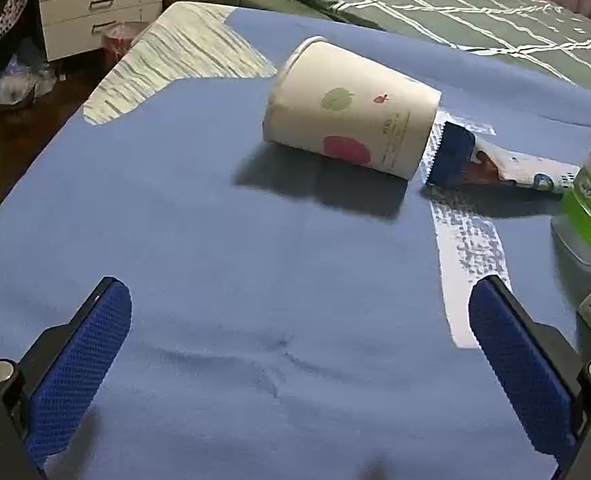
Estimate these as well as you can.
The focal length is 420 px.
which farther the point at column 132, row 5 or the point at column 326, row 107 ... the point at column 132, row 5
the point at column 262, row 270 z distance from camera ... 0.189 m
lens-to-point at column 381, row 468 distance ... 0.135 m
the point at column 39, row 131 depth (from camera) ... 1.424 m
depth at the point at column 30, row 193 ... 0.199 m
